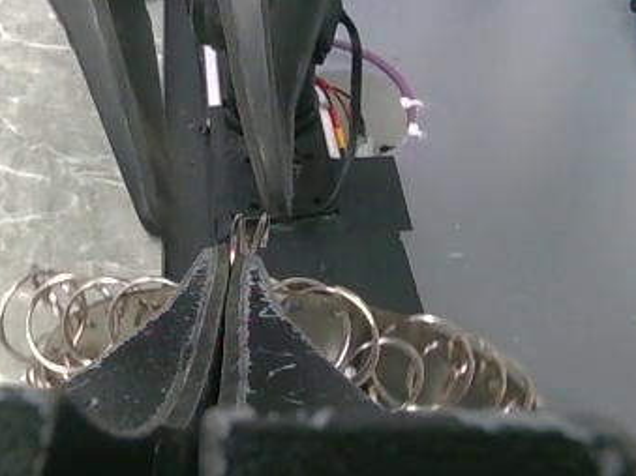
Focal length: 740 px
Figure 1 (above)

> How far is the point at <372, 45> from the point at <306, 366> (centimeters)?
52.6 cm
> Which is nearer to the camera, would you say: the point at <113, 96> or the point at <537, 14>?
the point at <113, 96>
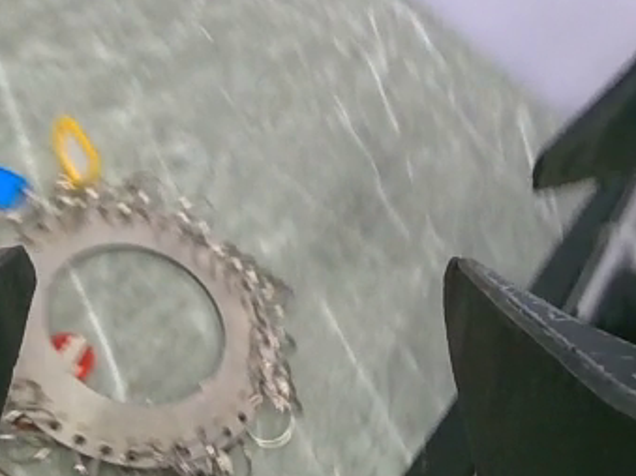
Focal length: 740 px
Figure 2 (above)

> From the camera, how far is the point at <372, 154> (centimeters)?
51.1 cm
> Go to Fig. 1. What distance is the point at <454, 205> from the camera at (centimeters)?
48.4 cm
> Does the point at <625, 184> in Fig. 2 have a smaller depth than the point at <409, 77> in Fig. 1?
nope
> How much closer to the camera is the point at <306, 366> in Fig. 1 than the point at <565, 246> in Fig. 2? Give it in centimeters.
46.3 cm
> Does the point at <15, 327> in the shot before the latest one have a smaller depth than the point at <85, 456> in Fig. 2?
nope
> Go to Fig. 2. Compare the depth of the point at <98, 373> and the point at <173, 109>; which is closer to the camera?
the point at <98, 373>
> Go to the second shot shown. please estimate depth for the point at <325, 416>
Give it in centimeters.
36.6 cm
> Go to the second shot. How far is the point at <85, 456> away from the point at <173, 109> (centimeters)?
22.3 cm
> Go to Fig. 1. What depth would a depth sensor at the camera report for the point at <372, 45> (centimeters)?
58.7 cm
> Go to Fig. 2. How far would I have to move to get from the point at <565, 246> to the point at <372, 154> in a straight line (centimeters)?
16.3 cm
